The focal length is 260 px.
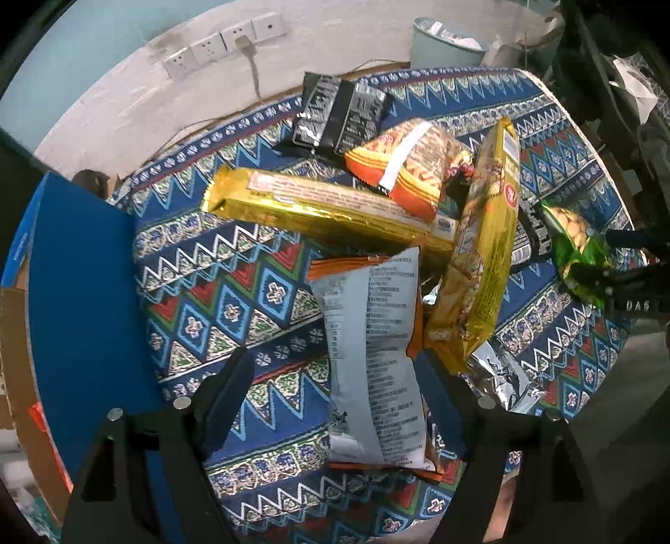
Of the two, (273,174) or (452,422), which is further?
(273,174)

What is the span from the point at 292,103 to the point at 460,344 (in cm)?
25.0

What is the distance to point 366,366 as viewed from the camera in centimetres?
12.4

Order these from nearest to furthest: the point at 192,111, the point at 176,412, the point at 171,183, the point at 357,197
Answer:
the point at 176,412 → the point at 357,197 → the point at 171,183 → the point at 192,111

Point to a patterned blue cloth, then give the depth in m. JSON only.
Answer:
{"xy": [235, 301], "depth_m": 0.184}

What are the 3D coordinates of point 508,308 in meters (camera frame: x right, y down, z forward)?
(0.149, 0.022, 0.181)

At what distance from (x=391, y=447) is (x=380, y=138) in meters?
0.205

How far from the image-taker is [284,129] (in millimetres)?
208

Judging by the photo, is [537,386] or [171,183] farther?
[171,183]

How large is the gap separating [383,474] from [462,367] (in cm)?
10.4

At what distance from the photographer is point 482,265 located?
0.124 meters

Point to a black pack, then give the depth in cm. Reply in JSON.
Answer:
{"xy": [339, 113], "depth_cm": 18.2}

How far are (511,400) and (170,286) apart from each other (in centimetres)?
27.3

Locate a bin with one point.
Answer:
(444, 42)

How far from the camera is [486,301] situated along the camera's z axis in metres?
0.120

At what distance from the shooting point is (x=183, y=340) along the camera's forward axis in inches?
6.64

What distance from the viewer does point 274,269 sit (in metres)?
0.192

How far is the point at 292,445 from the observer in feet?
0.517

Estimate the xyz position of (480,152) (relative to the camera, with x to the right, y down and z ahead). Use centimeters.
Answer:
(12.9, -11.5, 17.9)

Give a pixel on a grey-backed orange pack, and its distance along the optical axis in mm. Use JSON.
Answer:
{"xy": [373, 356], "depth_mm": 128}

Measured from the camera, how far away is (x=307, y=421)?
16.4cm
